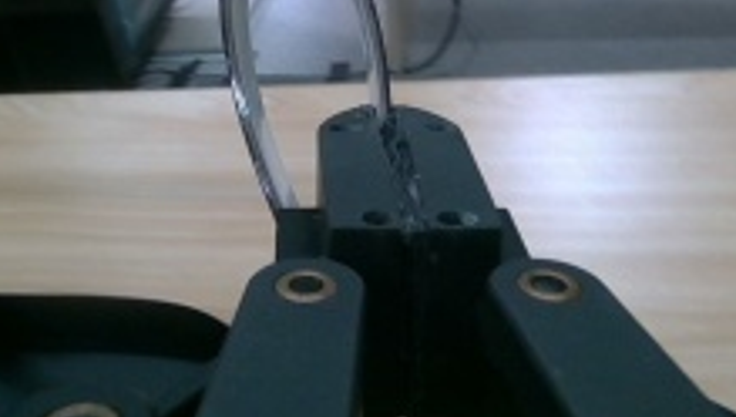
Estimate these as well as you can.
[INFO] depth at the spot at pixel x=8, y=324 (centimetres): 29.2
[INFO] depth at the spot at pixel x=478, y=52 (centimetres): 167.5
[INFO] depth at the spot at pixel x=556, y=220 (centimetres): 34.3
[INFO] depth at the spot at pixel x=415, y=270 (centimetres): 8.2
